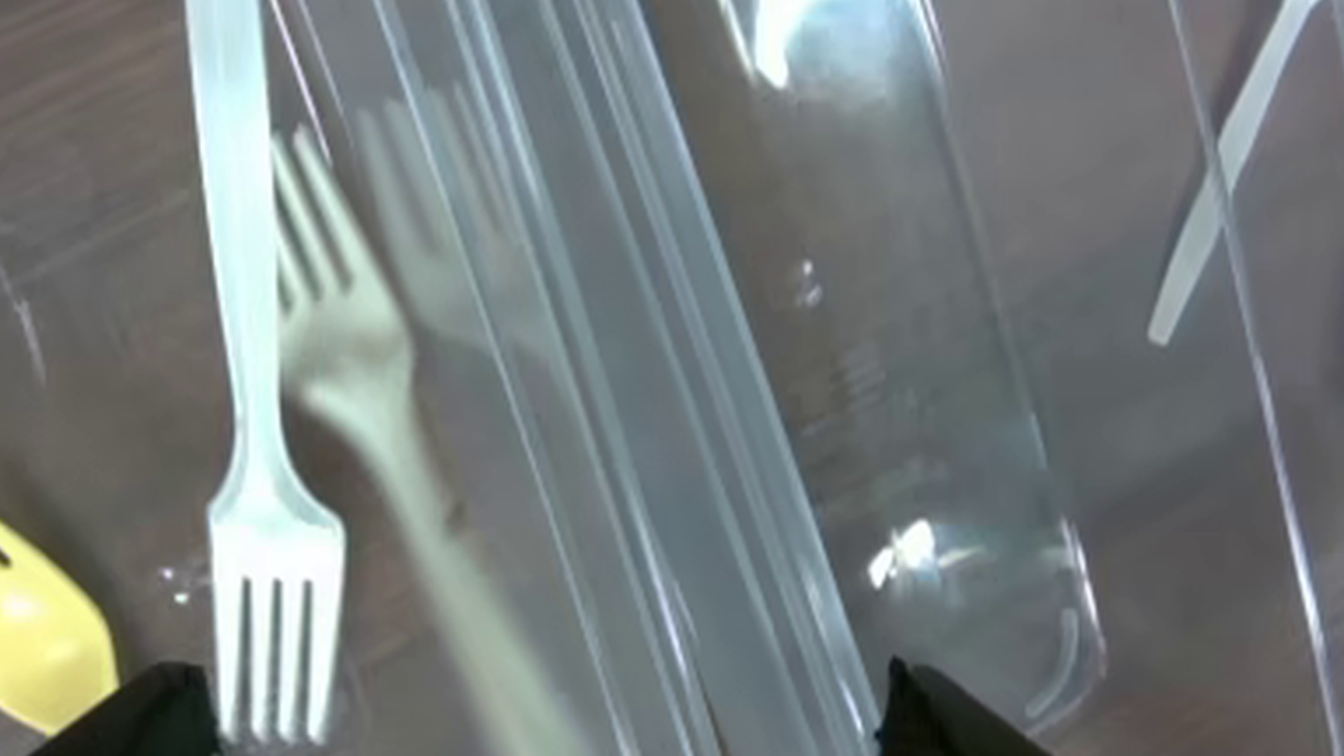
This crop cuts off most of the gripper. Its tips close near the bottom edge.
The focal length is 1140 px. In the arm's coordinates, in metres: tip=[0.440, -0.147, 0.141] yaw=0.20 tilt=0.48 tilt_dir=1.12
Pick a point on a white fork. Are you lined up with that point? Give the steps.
White fork: at (274, 530)
Spot straight below the gripper: (329, 424)
Error right in the image ≈ -0.012 m
Error up in the image ≈ -0.022 m
Image right, in the arm's axes = (cos(yaw), sin(yaw)) = (cos(0.20), sin(0.20)) = (0.980, 0.199)
Image up, in the arm's axes = (-sin(yaw), cos(yaw)) = (-0.199, 0.980)
Move = error right * image right + error up * image up = -0.012 * (0.980, 0.199) + (-0.022) * (-0.199, 0.980) = (-0.007, -0.024) m
New position = tip + move = (0.440, -0.147) + (-0.007, -0.024) = (0.433, -0.171) m
Distance to move = sqrt((-0.007)^2 + (-0.024)^2) = 0.025 m
Lined up (within 0.02 m)? 0.025 >= 0.02, so no
